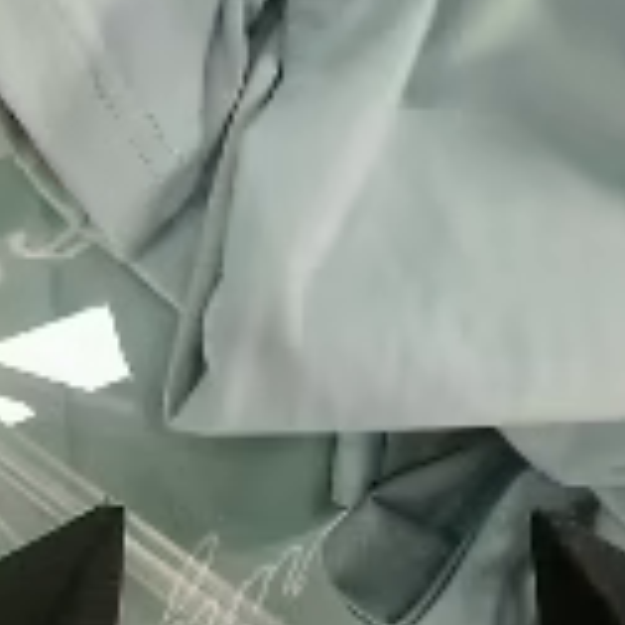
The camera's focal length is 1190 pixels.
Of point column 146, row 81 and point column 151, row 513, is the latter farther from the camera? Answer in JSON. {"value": true}
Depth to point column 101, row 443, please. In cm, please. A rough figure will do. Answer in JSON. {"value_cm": 25}
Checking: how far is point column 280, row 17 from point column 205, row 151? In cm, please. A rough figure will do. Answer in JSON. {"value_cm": 3}
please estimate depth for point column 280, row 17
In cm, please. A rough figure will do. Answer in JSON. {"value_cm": 24}
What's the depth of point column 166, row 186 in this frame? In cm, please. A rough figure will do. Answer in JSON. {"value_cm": 24}
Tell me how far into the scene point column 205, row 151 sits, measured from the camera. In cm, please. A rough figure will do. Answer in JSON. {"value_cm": 24}
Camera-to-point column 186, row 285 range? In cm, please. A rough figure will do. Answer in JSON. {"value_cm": 25}
